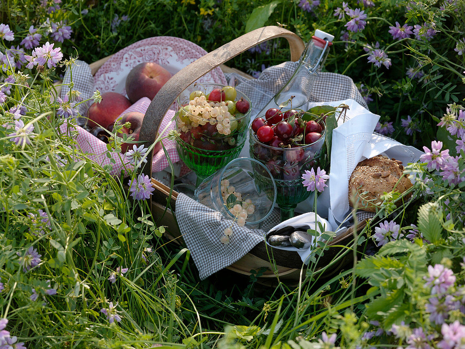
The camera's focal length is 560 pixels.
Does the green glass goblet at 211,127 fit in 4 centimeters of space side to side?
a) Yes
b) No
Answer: b) No
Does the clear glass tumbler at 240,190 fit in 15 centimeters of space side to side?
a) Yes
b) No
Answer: a) Yes
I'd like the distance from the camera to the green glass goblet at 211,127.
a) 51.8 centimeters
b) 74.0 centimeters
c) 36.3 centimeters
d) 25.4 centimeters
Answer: b) 74.0 centimeters
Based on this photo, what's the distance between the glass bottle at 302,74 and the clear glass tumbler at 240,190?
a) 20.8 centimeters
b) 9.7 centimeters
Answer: a) 20.8 centimeters
